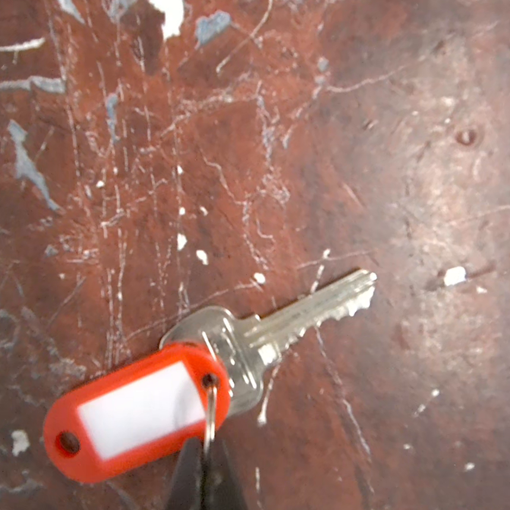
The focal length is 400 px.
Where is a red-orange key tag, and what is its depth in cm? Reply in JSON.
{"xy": [120, 422], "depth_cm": 9.7}
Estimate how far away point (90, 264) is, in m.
0.098
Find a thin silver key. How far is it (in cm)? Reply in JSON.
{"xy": [251, 341], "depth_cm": 9.7}
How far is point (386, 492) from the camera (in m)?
0.099
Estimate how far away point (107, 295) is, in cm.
9.9
